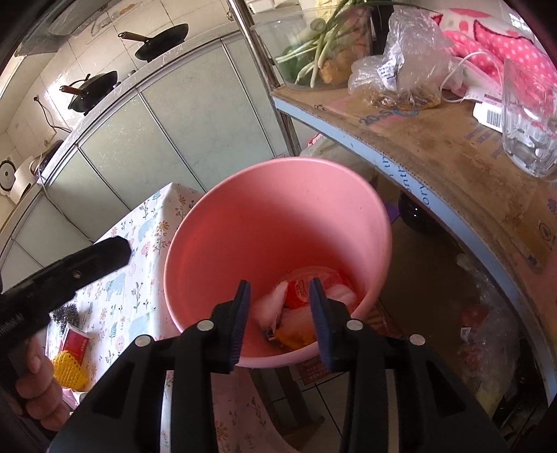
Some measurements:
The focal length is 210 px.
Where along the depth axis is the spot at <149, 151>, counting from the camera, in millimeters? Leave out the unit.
795
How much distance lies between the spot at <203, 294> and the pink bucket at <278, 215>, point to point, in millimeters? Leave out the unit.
145
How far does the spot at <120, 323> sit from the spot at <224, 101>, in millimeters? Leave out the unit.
894
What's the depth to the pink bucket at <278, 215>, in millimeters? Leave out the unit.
298
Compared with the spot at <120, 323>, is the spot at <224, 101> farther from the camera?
Yes
